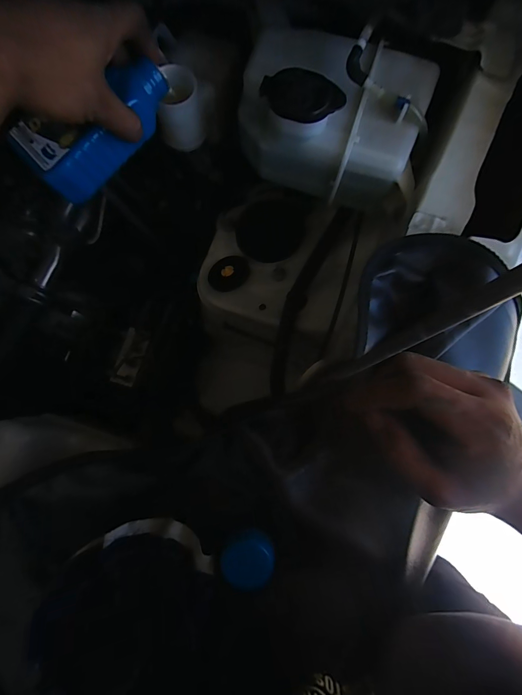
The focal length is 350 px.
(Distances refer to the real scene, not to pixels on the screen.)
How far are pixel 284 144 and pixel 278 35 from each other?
0.102 meters

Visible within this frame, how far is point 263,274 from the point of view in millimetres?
449

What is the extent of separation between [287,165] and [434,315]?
19.7 cm

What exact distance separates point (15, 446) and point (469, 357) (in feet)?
1.539

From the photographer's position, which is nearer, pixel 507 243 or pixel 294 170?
pixel 507 243

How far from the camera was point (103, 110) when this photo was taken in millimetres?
256

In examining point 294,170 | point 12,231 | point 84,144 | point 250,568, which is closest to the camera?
point 250,568

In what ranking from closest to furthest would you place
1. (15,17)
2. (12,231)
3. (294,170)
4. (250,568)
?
(15,17)
(250,568)
(294,170)
(12,231)

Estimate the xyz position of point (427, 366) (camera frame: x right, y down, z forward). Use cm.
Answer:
(10.0, 1.1, 20.8)

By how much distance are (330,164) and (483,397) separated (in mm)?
235

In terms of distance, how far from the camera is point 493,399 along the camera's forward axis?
0.195 metres

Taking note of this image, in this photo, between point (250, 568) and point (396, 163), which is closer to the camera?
point (250, 568)

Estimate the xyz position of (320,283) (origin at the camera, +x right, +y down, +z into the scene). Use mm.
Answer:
(72, -78, 424)

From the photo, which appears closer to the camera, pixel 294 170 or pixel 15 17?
pixel 15 17

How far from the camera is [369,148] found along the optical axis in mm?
296

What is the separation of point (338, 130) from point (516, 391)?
4.769ft

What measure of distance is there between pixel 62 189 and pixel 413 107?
31.2 centimetres

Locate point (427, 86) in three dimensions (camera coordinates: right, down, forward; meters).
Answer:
(0.148, -0.232, 0.308)

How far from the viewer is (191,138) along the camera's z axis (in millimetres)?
371

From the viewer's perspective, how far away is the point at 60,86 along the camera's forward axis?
221 mm

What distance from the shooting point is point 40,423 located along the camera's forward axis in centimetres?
42.0

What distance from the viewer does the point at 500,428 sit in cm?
18.6

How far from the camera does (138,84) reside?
11.64 inches
